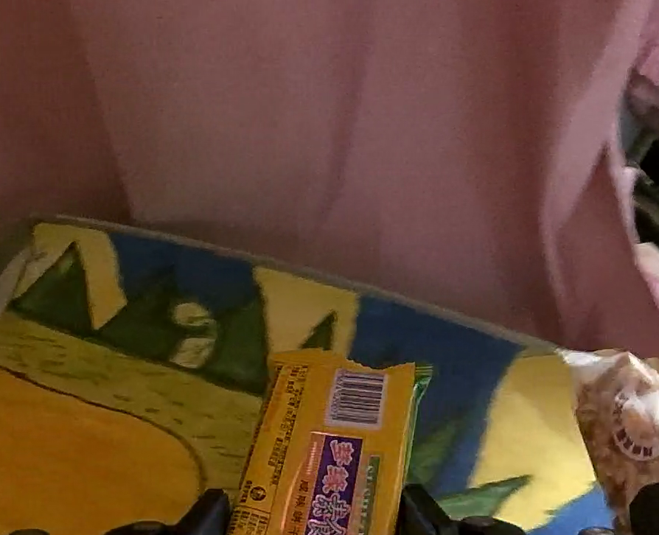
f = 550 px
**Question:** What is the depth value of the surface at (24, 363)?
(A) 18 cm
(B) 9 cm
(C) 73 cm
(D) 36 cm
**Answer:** (A) 18 cm

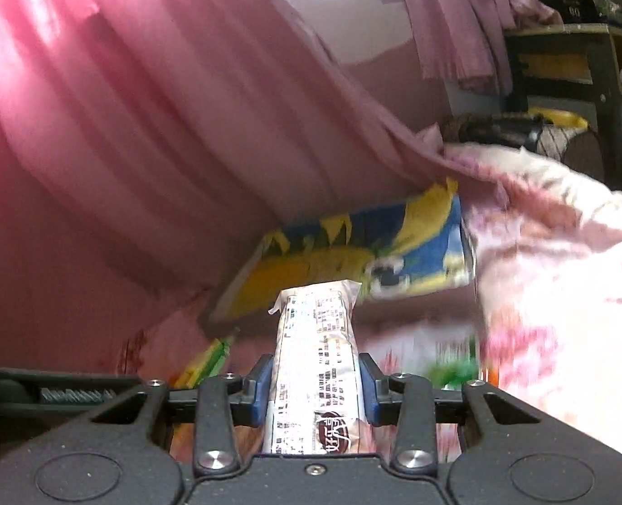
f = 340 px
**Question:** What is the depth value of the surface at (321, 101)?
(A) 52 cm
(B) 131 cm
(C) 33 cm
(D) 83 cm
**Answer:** (A) 52 cm

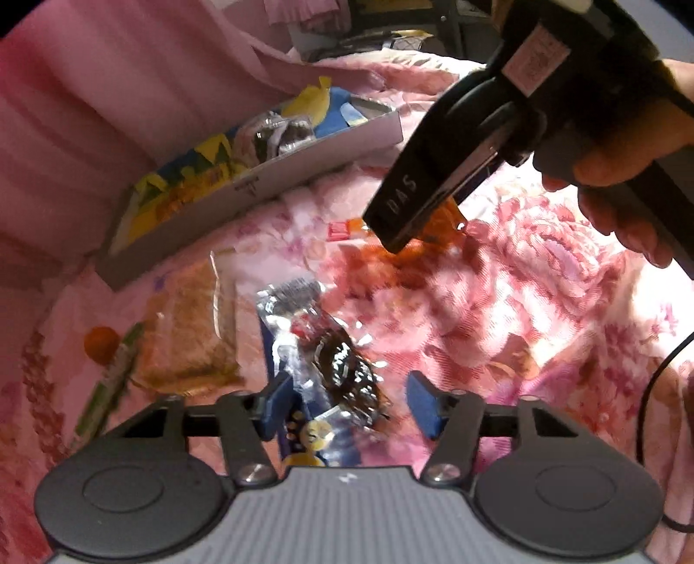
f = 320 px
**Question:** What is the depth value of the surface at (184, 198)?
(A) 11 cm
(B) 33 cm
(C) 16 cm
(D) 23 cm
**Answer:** (B) 33 cm

